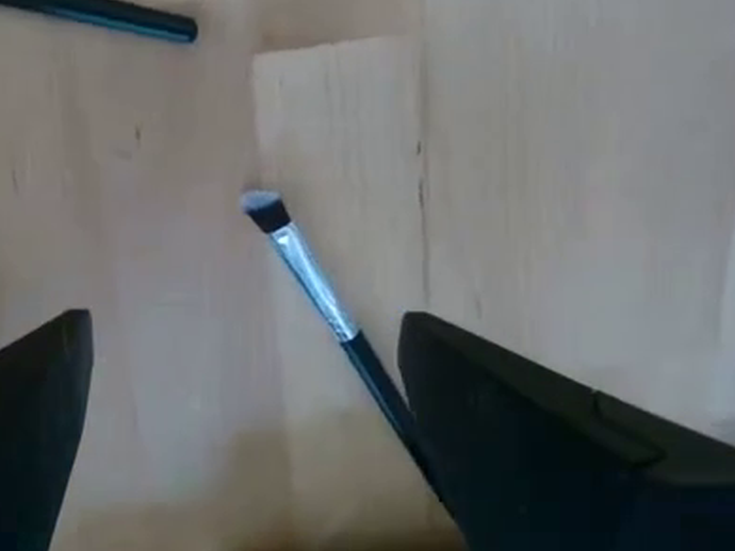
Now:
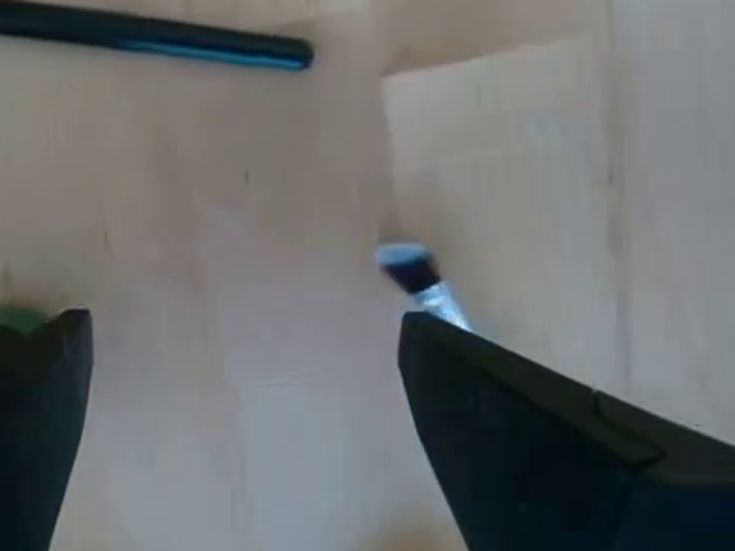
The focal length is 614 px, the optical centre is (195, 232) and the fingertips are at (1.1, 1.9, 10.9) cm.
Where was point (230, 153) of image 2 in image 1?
[127, 110]
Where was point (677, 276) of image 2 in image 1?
[464, 230]
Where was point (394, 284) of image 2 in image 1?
[253, 224]
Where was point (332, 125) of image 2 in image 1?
[211, 91]
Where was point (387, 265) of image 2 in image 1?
[249, 209]
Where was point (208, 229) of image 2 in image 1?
[105, 173]
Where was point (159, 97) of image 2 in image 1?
[69, 57]
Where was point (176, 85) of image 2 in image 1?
[84, 48]
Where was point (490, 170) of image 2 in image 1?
[332, 136]
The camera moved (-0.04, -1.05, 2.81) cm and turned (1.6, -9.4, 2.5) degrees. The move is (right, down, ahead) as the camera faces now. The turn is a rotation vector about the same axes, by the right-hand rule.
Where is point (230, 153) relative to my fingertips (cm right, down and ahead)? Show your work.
Match in image 1: (127, 110)
Lens distortion: small
Without the rotation = (127, 110) rotated by (-1.6, 9.4, -2.5) degrees = (223, 129)
Shift in y = 129 - 153 = -24 px
Pixels from centre = 129 - 232 = -103 px
Depth = (focal length * move down - pixels from centre * move ahead) / shift = (614 * (-1.05) - (-103) * 2.81) / (-24) = (-644.7 - (-289.43)) / (-24) = -355.27 / (-24) = 14.8 cm
Right of the camera = (x - centre x) * depth / focal length = (230 - 195) * 14.8 / 614 = 0.8 cm
Down from the camera = (y - centre y) * depth / focal length = (153 - 232) * 14.8 / 614 = -1.9 cm
Offset = (right, down, depth) - fingertips = (0.8, -1.9, 14.8) - (1.1, 1.9, 10.9) = (-0.3, -3.8, 3.9) cm
Between the fingers? no
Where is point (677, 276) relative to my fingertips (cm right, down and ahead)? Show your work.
Match in image 1: (464, 230)
Lens distortion: small
Without the rotation = (464, 230) rotated by (-1.6, 9.4, -2.5) degrees = (595, 233)
Shift in x = 595 - 677 = -82 px
Pixels from centre = 595 - 195 = 400 px
Depth = (focal length * move right - pixels from centre * move ahead) / shift = (614 * (-0.04) - 400 * 2.81) / (-82) = (-24.56 - 1124) / (-82) = -1148.56 / (-82) = 14.0 cm
Right of the camera: about 11.2 cm
Down from the camera: about 1.0 cm
Offset = (right, down, depth) - fingertips = (11.2, 1.0, 14.0) - (1.1, 1.9, 10.9) = (10.1, -0.9, 3.1) cm
Between the fingers? no
